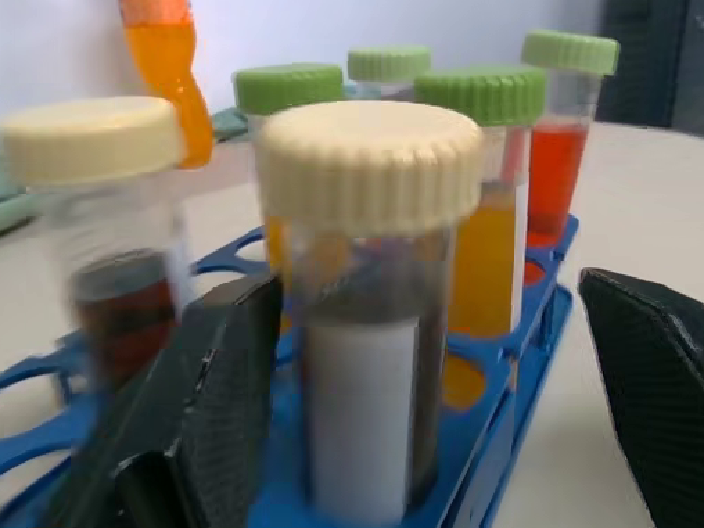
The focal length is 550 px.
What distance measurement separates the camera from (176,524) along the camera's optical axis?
63 mm

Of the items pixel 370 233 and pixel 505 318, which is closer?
pixel 370 233

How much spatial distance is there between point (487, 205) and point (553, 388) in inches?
3.95

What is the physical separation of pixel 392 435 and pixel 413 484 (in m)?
0.014

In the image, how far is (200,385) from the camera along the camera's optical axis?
65mm

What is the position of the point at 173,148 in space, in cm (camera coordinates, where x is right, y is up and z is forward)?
(-4.0, 2.6, 12.5)

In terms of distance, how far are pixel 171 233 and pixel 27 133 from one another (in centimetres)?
3.8

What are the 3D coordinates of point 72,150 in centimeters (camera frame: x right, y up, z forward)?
(-5.5, 2.3, 11.0)

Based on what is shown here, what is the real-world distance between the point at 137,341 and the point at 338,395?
6.6 cm

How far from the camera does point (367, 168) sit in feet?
0.241

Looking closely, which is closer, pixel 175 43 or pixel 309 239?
pixel 309 239

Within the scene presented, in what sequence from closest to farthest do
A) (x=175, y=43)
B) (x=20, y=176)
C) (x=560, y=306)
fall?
(x=20, y=176)
(x=560, y=306)
(x=175, y=43)

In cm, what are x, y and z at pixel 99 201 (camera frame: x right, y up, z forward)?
(-5.3, 1.3, 11.9)

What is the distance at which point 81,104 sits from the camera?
126mm

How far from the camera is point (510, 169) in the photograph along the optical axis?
0.473ft

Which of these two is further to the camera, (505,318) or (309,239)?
(505,318)

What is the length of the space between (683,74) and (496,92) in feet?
3.875

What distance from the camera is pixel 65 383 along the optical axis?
0.522 ft

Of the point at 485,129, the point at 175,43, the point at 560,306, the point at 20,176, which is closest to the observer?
the point at 20,176

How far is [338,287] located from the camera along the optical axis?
8.3 centimetres

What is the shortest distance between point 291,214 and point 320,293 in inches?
0.51

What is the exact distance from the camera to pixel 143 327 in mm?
135

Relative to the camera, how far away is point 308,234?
0.081 metres
